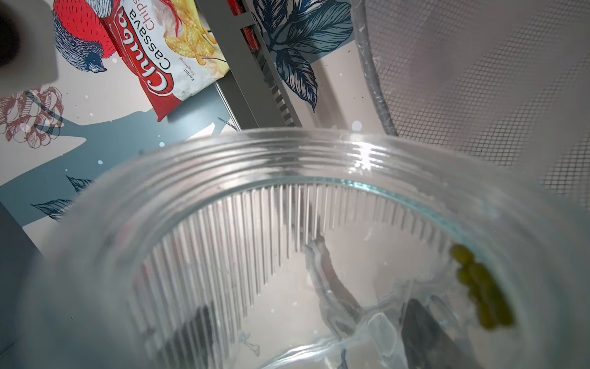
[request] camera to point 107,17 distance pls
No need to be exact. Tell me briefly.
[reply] The depth of point 107,17 is 41 centimeters.
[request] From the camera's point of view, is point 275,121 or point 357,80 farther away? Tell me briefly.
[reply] Of point 357,80 and point 275,121, the one sitting further away is point 357,80.
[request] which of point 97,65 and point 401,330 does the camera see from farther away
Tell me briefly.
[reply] Comparing point 401,330 and point 97,65, the more distant object is point 97,65.
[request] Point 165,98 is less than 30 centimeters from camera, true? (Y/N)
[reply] N
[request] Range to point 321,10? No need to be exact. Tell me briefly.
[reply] The distance from the camera to point 321,10 is 44 centimeters.
